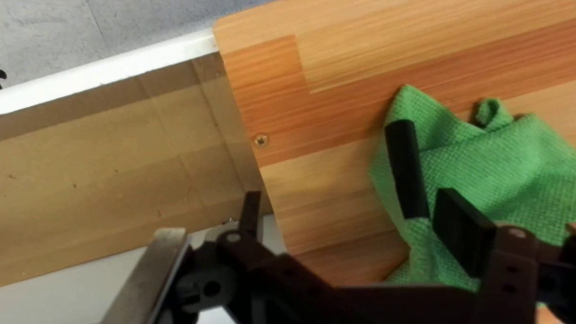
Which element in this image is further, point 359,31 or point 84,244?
point 84,244

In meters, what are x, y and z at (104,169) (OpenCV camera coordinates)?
(-0.151, 0.006, 0.292)

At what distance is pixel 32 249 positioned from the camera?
1.071 ft

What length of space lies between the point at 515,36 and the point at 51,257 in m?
0.396

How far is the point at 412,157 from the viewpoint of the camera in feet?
0.538

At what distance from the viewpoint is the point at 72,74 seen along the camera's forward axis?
18.9 cm

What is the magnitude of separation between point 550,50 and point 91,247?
371 mm

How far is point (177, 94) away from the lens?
26.2 centimetres

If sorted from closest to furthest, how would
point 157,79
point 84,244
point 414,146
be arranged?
point 414,146, point 157,79, point 84,244

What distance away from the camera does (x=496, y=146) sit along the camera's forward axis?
16.6 centimetres

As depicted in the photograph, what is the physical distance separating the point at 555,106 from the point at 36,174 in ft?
1.190

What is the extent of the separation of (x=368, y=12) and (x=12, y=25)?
80.0 centimetres

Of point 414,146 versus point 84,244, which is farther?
point 84,244

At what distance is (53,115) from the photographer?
0.861 ft

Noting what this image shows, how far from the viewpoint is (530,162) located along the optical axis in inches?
6.55

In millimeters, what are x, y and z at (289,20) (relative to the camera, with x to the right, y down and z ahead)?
(1, -67, 168)

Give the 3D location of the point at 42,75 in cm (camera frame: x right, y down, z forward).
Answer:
(-50.1, -17.7, 73.0)

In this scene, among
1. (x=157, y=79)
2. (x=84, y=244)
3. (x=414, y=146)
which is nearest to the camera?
(x=414, y=146)

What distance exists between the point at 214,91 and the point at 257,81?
0.310 feet

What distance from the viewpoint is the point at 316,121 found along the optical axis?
18.6 cm

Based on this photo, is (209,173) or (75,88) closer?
(75,88)

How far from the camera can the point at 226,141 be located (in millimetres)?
287

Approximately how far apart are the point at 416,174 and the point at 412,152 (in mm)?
11
